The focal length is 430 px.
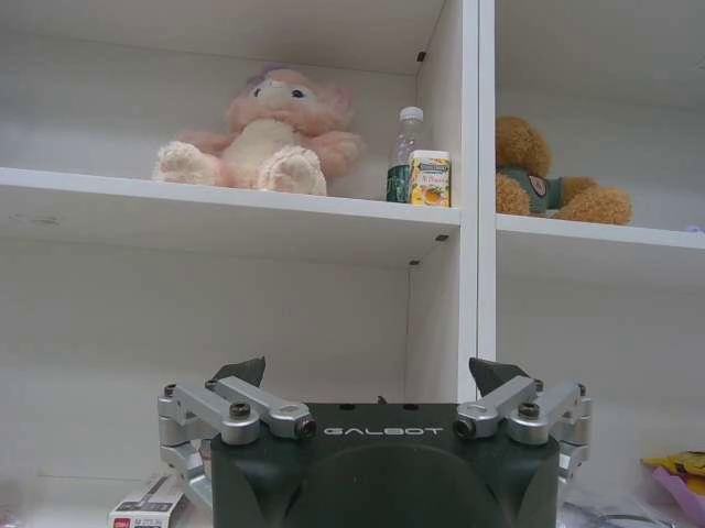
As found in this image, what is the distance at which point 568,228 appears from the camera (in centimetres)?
45.3

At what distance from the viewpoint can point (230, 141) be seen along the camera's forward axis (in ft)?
1.929

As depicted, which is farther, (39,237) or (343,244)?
(39,237)

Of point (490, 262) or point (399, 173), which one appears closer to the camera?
point (490, 262)

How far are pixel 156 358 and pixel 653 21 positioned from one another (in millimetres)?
838

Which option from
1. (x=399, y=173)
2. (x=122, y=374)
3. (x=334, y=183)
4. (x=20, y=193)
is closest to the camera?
(x=20, y=193)

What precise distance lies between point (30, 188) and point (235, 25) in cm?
39.7

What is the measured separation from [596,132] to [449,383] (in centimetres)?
58.4

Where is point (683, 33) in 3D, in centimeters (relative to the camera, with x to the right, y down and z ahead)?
(47.6, -33.2, 60.9)

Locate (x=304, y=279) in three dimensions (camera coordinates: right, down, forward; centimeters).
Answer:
(-6.5, 1.9, 65.3)

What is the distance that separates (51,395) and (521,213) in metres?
0.660

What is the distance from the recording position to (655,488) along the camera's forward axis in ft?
2.096

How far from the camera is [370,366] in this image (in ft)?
2.092

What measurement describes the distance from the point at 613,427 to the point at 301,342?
1.623 ft

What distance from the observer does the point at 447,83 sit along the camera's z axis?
0.539 metres

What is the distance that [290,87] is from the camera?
0.597m

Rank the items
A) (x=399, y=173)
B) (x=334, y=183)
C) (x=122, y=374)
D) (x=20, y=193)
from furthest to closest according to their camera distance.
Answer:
(x=334, y=183), (x=122, y=374), (x=399, y=173), (x=20, y=193)

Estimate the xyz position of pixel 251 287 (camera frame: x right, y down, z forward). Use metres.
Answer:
(-0.143, 0.031, 0.644)

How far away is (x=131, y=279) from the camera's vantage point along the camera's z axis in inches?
24.78

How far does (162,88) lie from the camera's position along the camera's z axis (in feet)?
2.287

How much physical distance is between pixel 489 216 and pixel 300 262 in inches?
12.07

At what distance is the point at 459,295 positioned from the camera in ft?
1.411

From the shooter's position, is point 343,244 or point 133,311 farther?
point 133,311
